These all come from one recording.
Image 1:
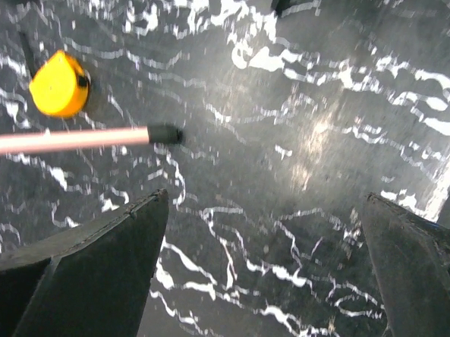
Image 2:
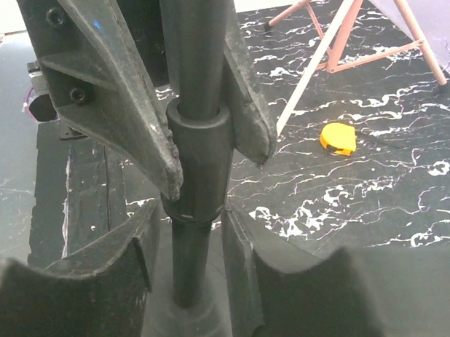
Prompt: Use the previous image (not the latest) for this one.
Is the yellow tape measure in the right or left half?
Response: left

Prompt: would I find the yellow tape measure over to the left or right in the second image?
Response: right

